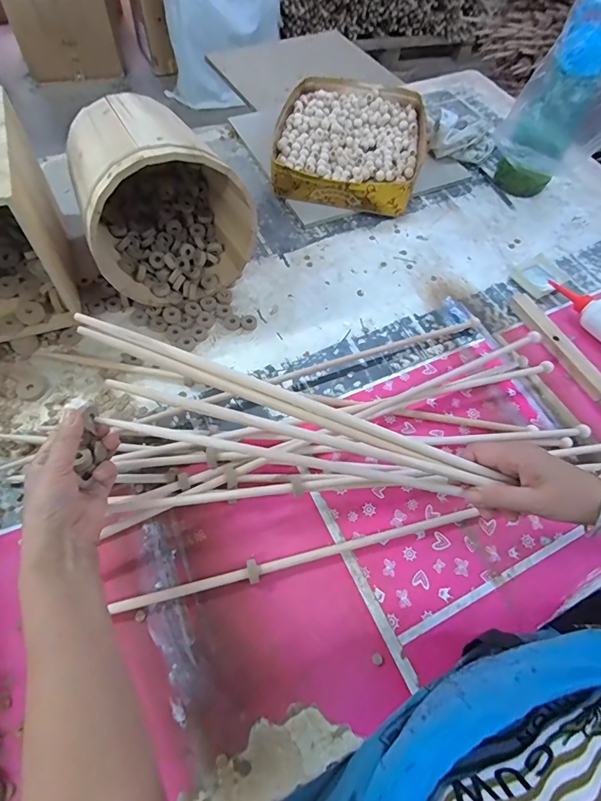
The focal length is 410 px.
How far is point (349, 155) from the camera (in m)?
0.828
